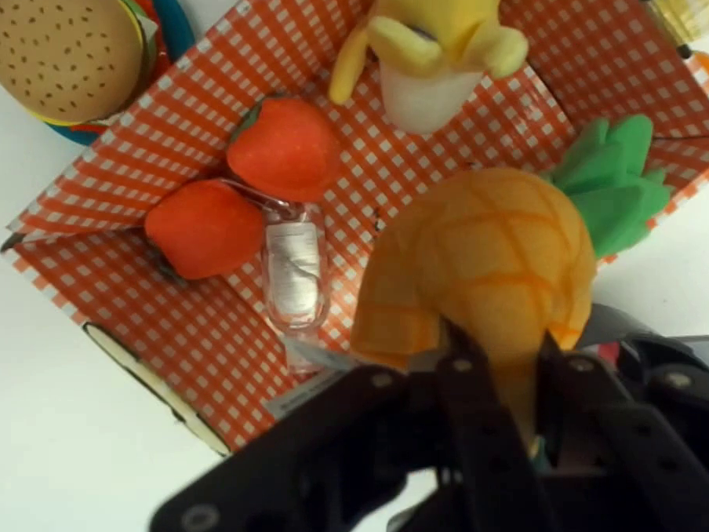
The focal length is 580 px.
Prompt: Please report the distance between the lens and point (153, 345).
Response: 0.266 m

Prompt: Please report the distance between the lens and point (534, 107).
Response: 0.314 m

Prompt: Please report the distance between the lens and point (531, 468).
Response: 0.088 m

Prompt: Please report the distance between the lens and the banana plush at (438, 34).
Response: 0.238 m

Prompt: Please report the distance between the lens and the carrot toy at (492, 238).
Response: 0.154 m

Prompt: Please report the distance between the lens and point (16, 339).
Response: 0.356 m

